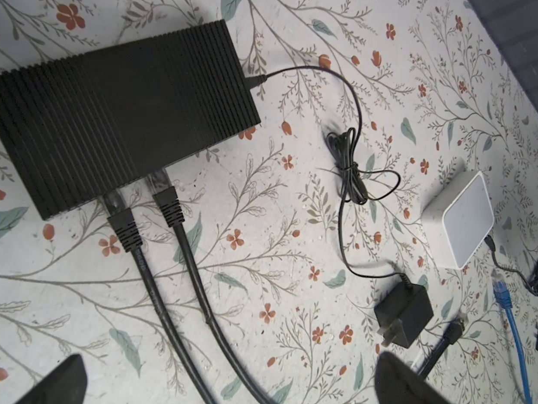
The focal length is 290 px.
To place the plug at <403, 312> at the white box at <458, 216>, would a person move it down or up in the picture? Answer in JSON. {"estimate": "up"}
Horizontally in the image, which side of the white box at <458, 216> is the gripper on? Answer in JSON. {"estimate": "left"}
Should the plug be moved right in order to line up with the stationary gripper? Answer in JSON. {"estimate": false}
